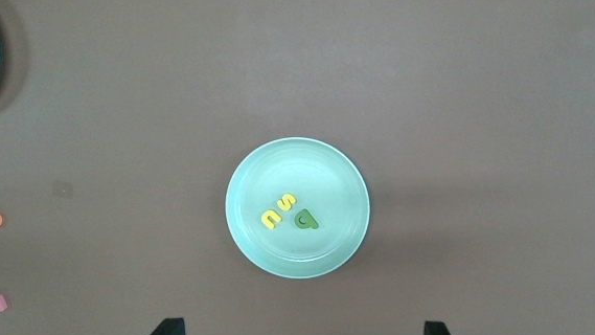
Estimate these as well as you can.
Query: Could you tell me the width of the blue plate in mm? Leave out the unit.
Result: 198
